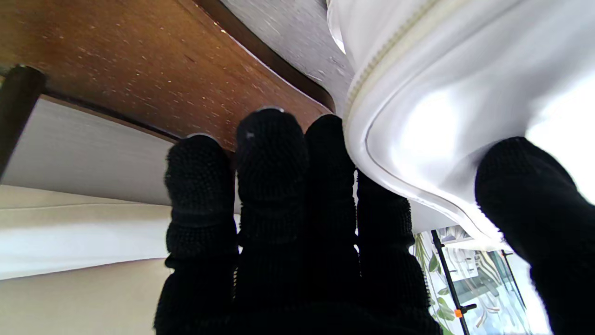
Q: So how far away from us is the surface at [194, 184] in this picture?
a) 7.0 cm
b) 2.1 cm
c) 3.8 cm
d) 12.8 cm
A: a)
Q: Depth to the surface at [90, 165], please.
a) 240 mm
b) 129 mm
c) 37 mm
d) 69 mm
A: a)
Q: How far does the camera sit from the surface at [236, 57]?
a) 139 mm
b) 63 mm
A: a)
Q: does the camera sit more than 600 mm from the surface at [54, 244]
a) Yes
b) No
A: b)
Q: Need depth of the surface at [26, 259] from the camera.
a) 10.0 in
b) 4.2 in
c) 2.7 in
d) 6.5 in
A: a)
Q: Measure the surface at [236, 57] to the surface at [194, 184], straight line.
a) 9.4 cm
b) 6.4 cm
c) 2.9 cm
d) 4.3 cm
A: a)
